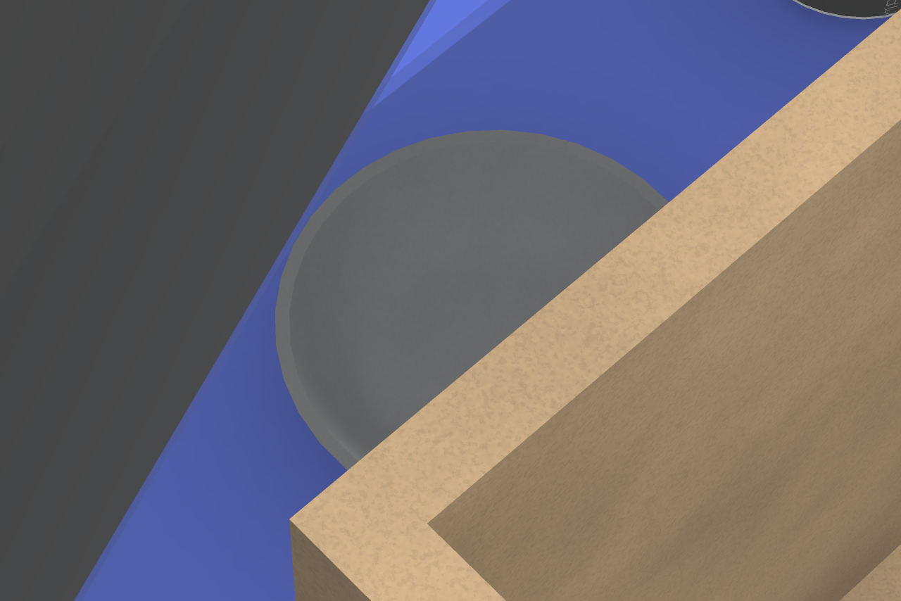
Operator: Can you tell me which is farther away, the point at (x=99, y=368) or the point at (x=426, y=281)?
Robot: point at (x=99, y=368)
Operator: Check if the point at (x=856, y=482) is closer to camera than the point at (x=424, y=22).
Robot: Yes.
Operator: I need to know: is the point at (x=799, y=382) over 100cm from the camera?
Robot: No.
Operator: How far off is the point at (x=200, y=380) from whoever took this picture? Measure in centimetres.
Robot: 133.6
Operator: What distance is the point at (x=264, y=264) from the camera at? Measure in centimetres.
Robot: 135.7
